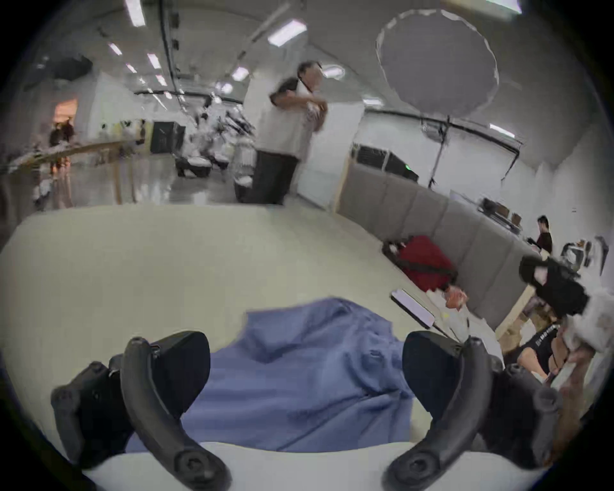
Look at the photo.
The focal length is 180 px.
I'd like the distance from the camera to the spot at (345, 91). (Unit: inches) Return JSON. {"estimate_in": 230.6}
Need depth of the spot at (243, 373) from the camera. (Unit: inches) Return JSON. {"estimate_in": 8.1}
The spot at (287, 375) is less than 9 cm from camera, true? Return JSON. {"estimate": false}
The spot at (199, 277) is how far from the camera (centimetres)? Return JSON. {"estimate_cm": 35.9}
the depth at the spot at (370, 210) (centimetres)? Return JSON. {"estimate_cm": 93.7}
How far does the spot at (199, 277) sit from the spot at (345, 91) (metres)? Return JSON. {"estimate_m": 8.919}
